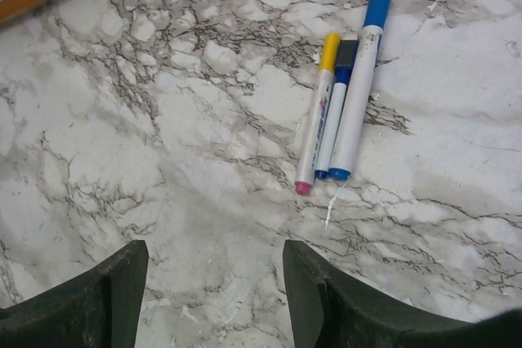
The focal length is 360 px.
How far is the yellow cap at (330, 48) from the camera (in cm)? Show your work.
Real size ~ 2.9 cm
Endpoints: (326, 69), (334, 32)
Size in the image = sqrt((334 - 326)**2 + (69 - 32)**2) = 38 px
Distance from the camera = focal length * real size / size in the image = 360 * 2.9 / 38 = 27.5 cm
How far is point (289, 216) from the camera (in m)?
0.268
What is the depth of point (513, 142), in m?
0.227
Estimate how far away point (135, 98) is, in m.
0.337
